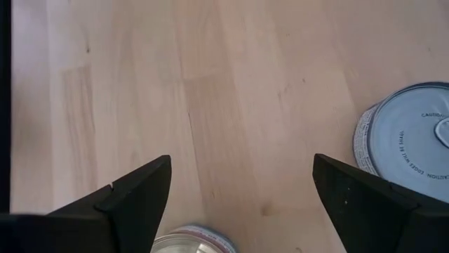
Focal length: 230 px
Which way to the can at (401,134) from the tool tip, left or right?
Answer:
Right.
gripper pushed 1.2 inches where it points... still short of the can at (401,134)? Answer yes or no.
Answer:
Yes.
